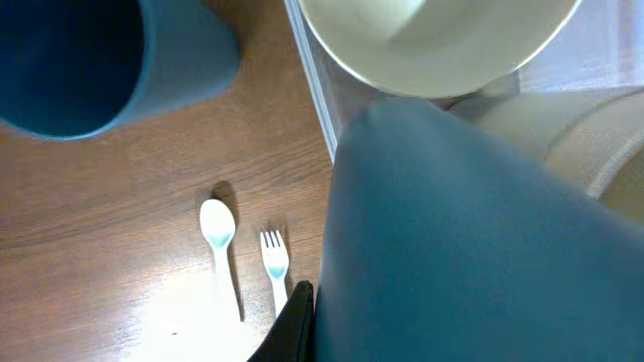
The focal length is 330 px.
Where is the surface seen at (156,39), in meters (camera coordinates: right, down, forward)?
(-0.066, -0.056, 0.127)

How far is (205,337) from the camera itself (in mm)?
374

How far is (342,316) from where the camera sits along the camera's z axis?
0.231 feet

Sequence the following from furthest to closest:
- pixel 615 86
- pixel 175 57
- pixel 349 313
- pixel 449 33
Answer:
pixel 615 86
pixel 449 33
pixel 175 57
pixel 349 313

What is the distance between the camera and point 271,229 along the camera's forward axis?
1.087ft

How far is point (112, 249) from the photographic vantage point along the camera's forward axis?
0.34 m

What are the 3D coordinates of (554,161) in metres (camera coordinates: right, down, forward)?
(0.085, -0.007, 0.119)

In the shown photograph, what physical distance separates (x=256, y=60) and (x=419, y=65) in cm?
13.9

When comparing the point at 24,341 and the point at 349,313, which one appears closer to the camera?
the point at 349,313

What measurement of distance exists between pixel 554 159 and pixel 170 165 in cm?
30.4

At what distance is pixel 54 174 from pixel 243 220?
191 mm

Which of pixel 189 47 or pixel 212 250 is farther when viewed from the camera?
pixel 212 250

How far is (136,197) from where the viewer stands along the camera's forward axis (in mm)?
325

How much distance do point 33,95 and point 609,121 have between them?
24.1 cm

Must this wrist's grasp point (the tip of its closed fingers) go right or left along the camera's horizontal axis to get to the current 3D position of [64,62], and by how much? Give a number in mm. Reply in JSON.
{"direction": "left", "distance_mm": 139}

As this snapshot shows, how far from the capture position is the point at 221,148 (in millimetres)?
308

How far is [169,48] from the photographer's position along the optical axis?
141mm

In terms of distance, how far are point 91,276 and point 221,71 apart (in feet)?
0.93

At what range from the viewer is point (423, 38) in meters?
0.25

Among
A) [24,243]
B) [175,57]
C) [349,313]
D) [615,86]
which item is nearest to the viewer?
[349,313]

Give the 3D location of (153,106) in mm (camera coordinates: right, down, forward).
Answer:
(-80, -36, 153)

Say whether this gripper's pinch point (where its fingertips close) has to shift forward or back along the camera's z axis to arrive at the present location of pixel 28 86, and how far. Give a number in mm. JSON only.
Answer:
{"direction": "forward", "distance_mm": 59}

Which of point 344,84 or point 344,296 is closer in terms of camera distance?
point 344,296

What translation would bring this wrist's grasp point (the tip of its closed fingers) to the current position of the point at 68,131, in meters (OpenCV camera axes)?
(-0.110, -0.056, 0.045)

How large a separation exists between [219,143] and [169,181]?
66mm

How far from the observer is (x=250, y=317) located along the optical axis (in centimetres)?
36.4

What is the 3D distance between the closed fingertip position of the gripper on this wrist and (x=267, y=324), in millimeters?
306
